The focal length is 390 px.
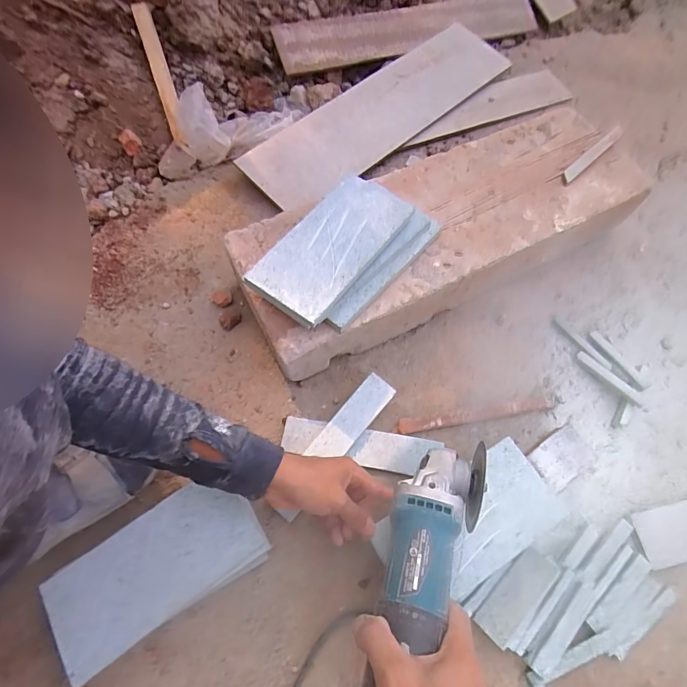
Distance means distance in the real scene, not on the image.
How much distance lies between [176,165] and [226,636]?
27.64 inches

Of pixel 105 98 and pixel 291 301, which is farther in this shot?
pixel 105 98

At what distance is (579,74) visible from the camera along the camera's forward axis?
2.787 feet

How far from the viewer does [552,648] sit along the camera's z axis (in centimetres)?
39.5

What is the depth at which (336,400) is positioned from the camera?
52.7 centimetres

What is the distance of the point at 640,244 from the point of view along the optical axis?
25.62 inches

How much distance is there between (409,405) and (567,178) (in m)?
0.402

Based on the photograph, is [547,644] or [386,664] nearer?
[386,664]

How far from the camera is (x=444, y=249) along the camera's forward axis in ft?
1.671

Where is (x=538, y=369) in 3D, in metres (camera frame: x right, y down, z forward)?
(0.277, 0.037, 0.557)

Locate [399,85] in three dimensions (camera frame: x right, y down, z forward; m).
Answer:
(0.108, -0.500, 0.759)

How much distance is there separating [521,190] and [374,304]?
0.949 ft

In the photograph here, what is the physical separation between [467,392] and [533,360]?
11.6cm

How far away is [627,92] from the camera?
0.833 metres

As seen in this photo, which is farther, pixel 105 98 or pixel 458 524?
pixel 105 98

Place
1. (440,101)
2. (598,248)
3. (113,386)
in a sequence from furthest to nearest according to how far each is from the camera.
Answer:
(440,101)
(598,248)
(113,386)

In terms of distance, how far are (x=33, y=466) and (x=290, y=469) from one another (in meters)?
0.245

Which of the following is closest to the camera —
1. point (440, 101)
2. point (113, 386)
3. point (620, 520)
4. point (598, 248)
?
point (113, 386)

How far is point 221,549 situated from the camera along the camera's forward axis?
405 mm

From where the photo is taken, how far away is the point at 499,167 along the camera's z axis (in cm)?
58.2

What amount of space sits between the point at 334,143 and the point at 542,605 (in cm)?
73.6

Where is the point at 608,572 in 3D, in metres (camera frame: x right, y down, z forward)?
(0.296, 0.256, 0.438)

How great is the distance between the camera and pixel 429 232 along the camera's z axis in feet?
1.642
